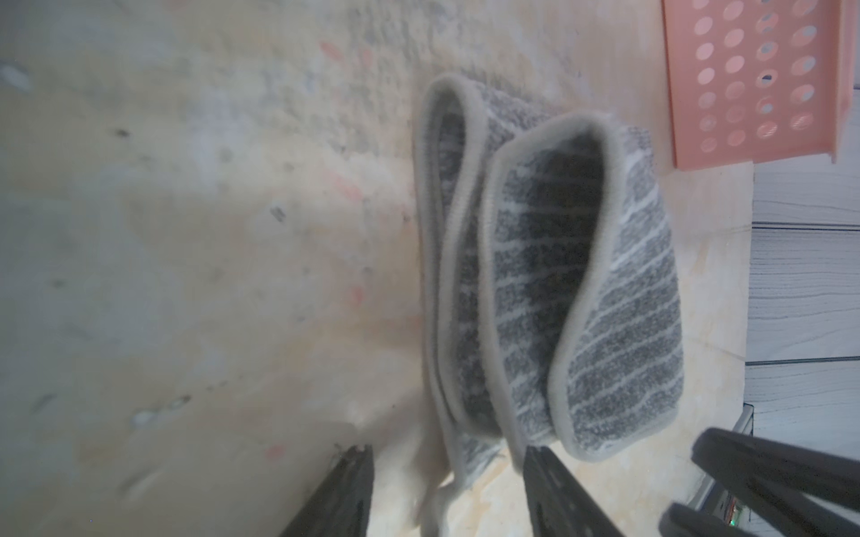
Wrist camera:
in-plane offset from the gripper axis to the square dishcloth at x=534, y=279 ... 1.3 inches right, 1.7 inches up
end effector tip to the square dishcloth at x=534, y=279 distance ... 2.3 inches
